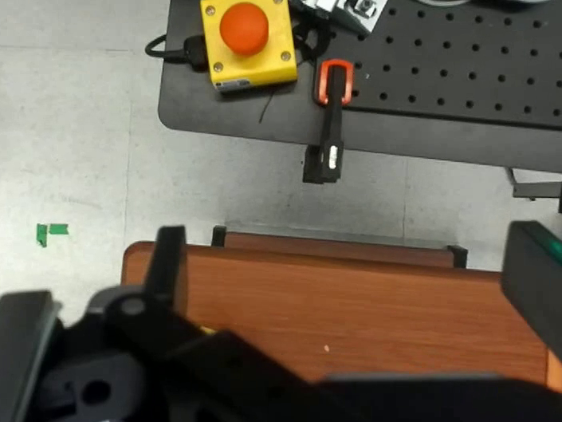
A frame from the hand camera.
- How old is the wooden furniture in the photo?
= The photo can't show how old the wooden furniture is.
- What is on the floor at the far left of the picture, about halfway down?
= There are two small pieces of green tape there.
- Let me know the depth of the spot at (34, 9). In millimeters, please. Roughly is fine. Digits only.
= 1267
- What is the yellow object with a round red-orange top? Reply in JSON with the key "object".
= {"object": "push-button box that looks like an emergency stop"}
